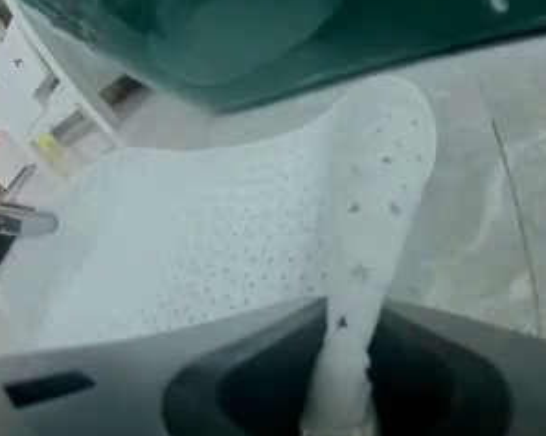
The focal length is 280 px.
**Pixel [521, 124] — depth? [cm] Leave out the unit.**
16.2

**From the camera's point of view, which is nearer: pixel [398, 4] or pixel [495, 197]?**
pixel [495, 197]

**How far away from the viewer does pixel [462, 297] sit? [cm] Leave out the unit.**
13.8

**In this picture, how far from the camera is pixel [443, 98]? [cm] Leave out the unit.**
22.6

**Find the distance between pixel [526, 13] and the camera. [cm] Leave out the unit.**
17.3

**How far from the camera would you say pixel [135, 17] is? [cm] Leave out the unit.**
30.6

